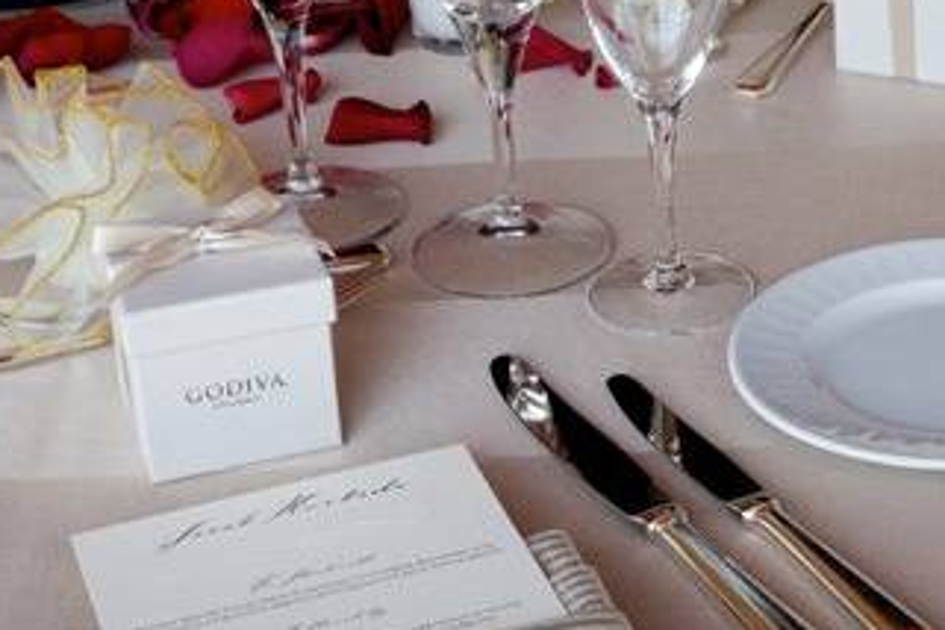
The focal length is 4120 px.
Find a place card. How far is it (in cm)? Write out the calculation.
Location: (307, 581)
Endpoints: (101, 616), (519, 540)
Size in the image = sqrt((519 - 101)^2 + (616 - 540)^2) = 425 px
True size: about 14.3 cm
Distance from the camera = focal length * true size / size in the image = 4120 * 14.3 / 425 = 138.6 cm
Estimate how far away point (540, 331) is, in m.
1.558
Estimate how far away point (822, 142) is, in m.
1.690
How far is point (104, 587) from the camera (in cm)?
139.1
